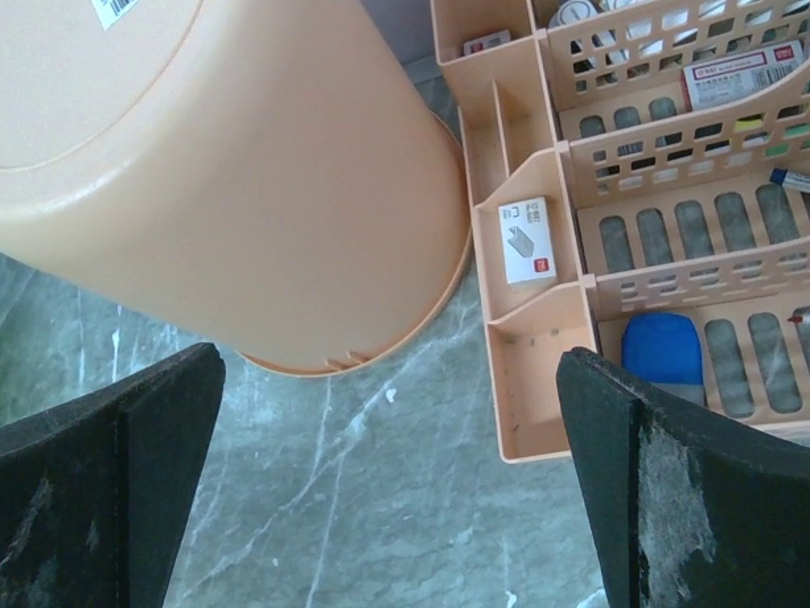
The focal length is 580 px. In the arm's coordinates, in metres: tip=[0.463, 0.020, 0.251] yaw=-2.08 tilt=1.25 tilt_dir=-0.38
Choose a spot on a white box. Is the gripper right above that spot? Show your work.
White box: at (526, 234)
Where the gripper would land: (533, 441)
Gap right in the picture ≈ 0.010 m
Gap up in the picture ≈ 0.121 m
Picture right, in the arm's axes = (cos(yaw), sin(yaw)) = (cos(-2.08), sin(-2.08)) = (-0.487, -0.873)
Picture up, in the arm's axes = (-sin(yaw), cos(yaw)) = (0.873, -0.487)
Move = gap right × picture right + gap up × picture up = 0.010 × (-0.487, -0.873) + 0.121 × (0.873, -0.487) = (0.101, -0.068) m
Target = tip + move = (0.463, 0.020) + (0.101, -0.068) = (0.564, -0.048) m
Length of the move = √(0.101² + (-0.068)²) = 0.122 m
Lined up (within 0.02 m)? 0.122 ≥ 0.02, so no
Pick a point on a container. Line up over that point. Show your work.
Container: at (196, 152)
Where the gripper would land: (533, 441)
Gap right in the picture ≈ -0.080 m
Gap up in the picture ≈ 0.085 m
Picture right, in the arm's axes = (cos(yaw), sin(yaw)) = (cos(-2.08), sin(-2.08)) = (-0.487, -0.873)
Picture up, in the arm's axes = (-sin(yaw), cos(yaw)) = (0.873, -0.487)
Move = gap right × picture right + gap up × picture up = -0.080 × (-0.487, -0.873) + 0.085 × (0.873, -0.487) = (0.113, 0.028) m
Target = tip + move = (0.463, 0.020) + (0.113, 0.028) = (0.576, 0.048) m
Length of the move = √(0.113² + 0.028²) = 0.116 m
Lined up before moving (within 0.02 m)? 0.116 ≥ 0.02, so no
